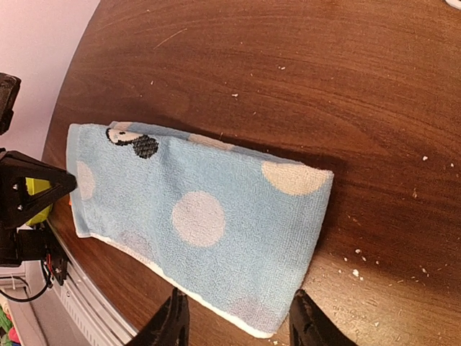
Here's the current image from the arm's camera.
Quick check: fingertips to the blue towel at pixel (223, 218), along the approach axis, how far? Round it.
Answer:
About 0.09 meters
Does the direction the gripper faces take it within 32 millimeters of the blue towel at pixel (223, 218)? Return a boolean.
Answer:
True
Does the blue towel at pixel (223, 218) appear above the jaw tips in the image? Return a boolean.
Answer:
True
